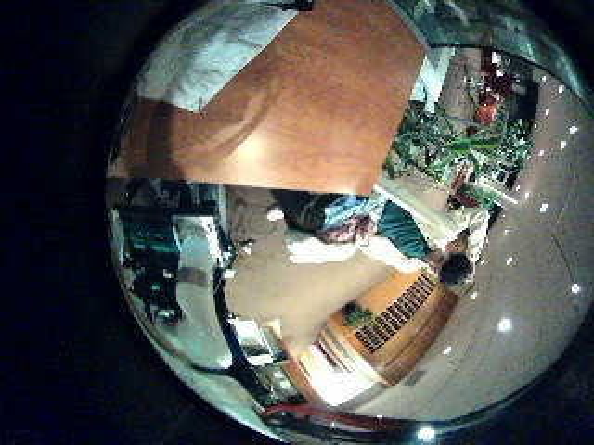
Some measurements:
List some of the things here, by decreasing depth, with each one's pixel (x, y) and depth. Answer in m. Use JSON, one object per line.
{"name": "small green plant", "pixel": [355, 316], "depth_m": 3.228}
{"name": "white cloth", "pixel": [303, 247], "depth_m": 0.580}

